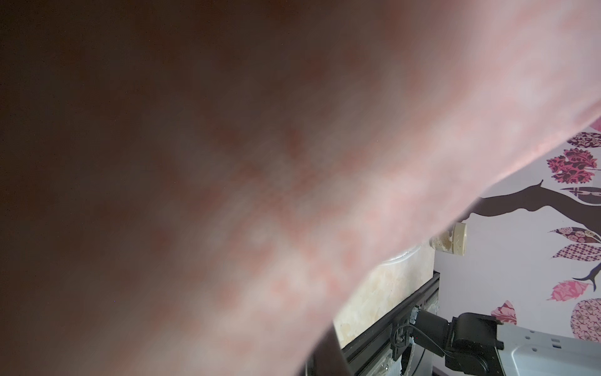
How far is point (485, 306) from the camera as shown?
60.9 centimetres

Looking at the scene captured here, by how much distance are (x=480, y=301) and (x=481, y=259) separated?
0.114 m

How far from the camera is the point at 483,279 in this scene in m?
0.618

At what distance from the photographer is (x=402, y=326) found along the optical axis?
1.254ft

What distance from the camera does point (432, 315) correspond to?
1.381ft

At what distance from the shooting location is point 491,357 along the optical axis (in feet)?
1.080

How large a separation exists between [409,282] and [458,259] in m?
0.366

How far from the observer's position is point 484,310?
0.608m

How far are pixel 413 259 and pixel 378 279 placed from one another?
167 millimetres

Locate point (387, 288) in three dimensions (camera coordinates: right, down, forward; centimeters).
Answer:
(14.2, 15.9, 34.6)

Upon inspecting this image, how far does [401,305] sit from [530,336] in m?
0.186

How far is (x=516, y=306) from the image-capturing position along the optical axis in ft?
1.856

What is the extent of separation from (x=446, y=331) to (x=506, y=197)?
17.62 inches

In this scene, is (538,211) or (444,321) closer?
(444,321)

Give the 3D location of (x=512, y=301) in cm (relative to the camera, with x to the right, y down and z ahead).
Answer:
(58.0, 30.0, 57.3)

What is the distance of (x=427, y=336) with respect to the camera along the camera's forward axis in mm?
396

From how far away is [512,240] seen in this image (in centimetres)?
58.8

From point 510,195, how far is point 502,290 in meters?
0.251

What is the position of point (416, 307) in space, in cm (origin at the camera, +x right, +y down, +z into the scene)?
(23.8, 23.7, 43.1)
